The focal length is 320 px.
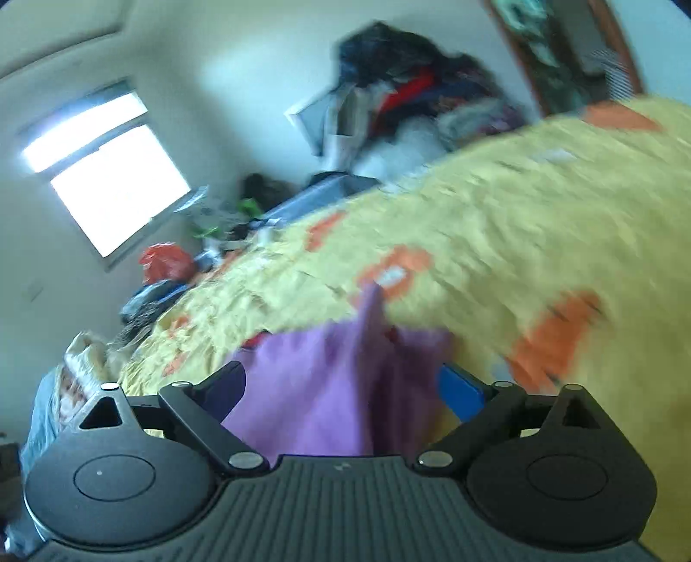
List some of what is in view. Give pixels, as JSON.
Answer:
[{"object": "window", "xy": [108, 172]}, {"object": "purple cloth", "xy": [337, 389]}]

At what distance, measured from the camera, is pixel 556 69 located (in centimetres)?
228.9

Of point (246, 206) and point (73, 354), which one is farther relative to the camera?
point (246, 206)

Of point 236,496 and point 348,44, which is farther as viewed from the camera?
point 348,44

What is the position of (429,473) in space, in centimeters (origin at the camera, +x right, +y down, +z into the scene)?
(1.7, 3.5, 5.3)

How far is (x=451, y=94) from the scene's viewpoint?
4.994 feet

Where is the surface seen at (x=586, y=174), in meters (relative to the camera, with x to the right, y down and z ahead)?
(0.260, -0.123, 0.254)

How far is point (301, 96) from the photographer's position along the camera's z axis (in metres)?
2.30

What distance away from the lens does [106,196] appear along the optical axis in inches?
78.31

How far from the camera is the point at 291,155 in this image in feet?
9.02

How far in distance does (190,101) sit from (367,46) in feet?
6.79

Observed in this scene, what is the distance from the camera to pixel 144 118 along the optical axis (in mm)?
2266

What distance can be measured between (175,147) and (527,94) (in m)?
2.92

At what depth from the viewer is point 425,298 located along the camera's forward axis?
0.28 metres

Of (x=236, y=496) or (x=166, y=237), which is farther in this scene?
(x=166, y=237)

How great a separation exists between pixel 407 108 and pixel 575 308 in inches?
72.74

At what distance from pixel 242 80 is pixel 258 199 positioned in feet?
3.79

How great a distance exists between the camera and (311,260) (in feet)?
1.77
